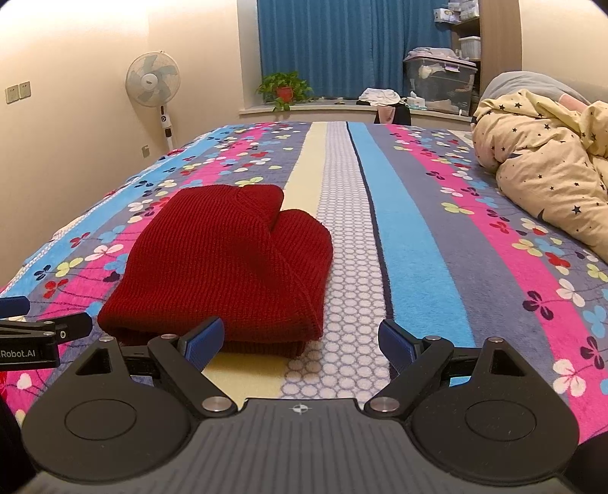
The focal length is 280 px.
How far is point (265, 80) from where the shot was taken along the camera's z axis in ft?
6.68

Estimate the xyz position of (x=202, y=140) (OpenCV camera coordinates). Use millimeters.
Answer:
(-489, -565, 1272)

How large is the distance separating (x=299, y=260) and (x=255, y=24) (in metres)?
2.73

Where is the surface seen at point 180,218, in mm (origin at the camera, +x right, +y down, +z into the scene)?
(-160, -48, 353)

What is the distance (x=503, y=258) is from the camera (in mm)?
416

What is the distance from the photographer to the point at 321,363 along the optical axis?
27.6 cm

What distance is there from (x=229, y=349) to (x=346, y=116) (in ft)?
6.74

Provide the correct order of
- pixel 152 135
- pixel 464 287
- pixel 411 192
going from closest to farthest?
pixel 464 287 < pixel 411 192 < pixel 152 135

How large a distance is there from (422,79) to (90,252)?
2327 mm

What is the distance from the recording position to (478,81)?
1641mm

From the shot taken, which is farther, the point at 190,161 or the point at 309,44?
the point at 309,44

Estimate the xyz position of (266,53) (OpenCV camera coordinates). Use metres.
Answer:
(-0.328, -1.927, 2.221)

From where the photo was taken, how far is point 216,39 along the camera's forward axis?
164.9cm

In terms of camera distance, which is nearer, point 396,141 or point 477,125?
point 477,125

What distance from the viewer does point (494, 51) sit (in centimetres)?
137.5

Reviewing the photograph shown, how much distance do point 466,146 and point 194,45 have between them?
203.2 cm

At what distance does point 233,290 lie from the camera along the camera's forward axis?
0.28 meters

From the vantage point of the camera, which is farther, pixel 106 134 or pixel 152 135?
pixel 152 135

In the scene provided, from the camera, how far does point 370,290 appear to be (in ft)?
1.19

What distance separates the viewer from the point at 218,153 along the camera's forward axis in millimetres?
1034

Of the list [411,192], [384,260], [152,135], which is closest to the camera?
[384,260]

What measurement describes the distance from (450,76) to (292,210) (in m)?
2.12

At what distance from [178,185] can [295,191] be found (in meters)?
0.37
